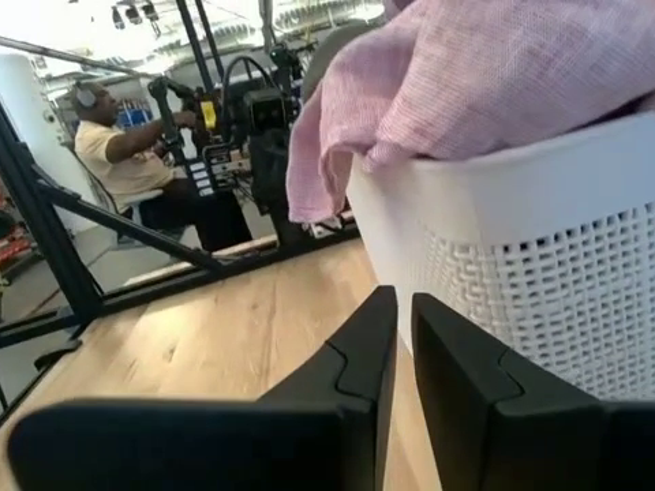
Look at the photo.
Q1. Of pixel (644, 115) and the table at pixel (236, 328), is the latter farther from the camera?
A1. Yes

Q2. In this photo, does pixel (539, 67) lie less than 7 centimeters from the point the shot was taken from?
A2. No

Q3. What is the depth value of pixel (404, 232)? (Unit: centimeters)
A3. 16.7 centimeters

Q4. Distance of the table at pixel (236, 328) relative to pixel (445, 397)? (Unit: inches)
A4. 20.8 inches

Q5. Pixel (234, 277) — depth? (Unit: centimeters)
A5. 76.6 centimeters

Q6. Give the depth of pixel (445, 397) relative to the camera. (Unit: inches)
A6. 3.1 inches

